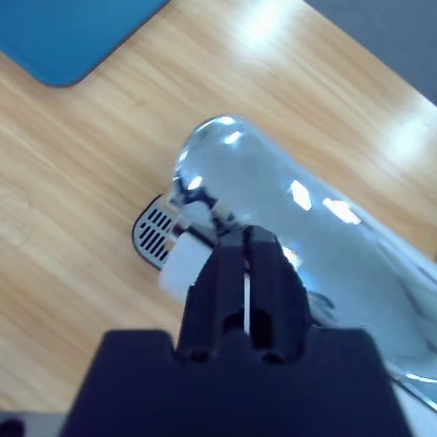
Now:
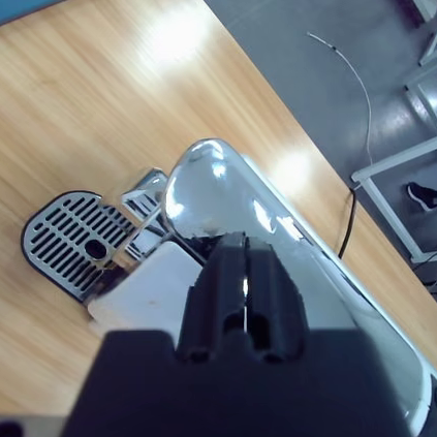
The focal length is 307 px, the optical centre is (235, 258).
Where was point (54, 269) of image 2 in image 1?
[157, 258]
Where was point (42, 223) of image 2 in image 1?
[145, 222]
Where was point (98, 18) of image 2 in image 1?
[173, 31]
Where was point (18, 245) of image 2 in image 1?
[131, 241]
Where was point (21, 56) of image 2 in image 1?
[117, 87]
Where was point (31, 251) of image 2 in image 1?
[140, 245]
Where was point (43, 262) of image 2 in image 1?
[150, 253]
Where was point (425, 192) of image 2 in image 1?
out of view
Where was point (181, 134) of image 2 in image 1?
[256, 119]
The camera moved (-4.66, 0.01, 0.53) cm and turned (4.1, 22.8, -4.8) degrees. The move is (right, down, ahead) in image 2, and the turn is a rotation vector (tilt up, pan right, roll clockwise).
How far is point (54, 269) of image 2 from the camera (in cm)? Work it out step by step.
In image 1: (157, 258)
Lens distortion: small
Corrected for the turn = (157, 258) rotated by (-4.1, -22.8, 4.8) degrees = (2, 269)
Parallax in x = 2 - 54 = -52 px
Pixels from centre = 2 - 235 = -233 px
Depth = (focal length * move right - pixels from centre * move ahead) / parallax = (307 * (-4.66) - (-233) * 0.53) / (-52) = (-1430.62 - (-123.49)) / (-52) = -1307.13 / (-52) = 25.1 cm
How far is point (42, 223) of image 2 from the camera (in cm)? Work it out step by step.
In image 1: (145, 222)
Lens distortion: small
Corrected for the turn = (145, 222) rotated by (-4.1, -22.8, 4.8) degrees = (-10, 224)
Parallax in x = -10 - 42 = -52 px
Pixels from centre = -10 - 235 = -245 px
Depth = (focal length * move right - pixels from centre * move ahead) / parallax = (307 * (-4.66) - (-245) * 0.53) / (-52) = (-1430.62 - (-129.85)) / (-52) = -1300.77 / (-52) = 25.0 cm
